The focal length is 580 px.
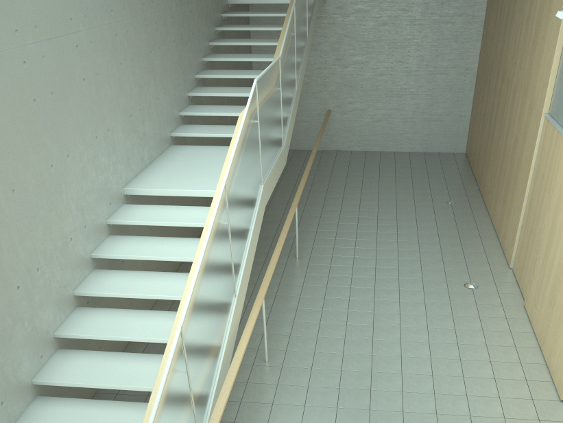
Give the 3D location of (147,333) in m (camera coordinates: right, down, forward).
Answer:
(-1.18, 1.04, 5.07)

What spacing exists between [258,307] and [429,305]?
267 centimetres

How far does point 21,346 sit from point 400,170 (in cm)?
932

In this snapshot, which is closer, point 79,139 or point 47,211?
point 47,211

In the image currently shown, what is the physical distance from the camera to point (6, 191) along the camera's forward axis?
4.67 meters

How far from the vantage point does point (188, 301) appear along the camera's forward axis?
12.8 feet

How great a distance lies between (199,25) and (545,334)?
6.79m

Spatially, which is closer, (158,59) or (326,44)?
(158,59)

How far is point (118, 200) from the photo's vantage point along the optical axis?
6.64m

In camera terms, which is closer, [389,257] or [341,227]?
[389,257]

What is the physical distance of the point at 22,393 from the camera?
4591 mm

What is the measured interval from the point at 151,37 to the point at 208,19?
2727 millimetres

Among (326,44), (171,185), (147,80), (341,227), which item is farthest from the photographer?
(326,44)

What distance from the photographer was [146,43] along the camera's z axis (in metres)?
7.67

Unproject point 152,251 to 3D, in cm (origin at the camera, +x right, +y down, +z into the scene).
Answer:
(-127, 40, 593)

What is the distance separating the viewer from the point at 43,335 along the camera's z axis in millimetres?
4974

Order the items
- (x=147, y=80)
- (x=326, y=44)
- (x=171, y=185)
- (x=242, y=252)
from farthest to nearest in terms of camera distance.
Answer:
(x=326, y=44), (x=147, y=80), (x=171, y=185), (x=242, y=252)

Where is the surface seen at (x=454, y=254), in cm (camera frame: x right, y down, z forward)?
(256, 61, 871)

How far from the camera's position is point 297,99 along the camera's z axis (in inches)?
362

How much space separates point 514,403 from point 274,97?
14.1 feet

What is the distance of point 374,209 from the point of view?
34.5 ft

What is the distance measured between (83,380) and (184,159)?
3.66m

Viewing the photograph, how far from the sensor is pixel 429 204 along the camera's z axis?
10.7 metres
